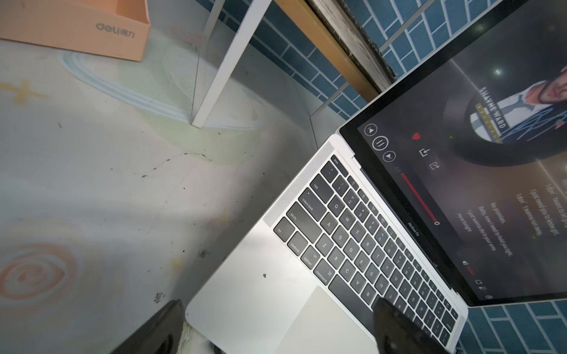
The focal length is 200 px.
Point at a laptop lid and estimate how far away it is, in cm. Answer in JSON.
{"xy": [457, 143], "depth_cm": 19.0}
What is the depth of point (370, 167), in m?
0.23
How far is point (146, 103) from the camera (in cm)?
21.5
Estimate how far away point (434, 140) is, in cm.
19.6
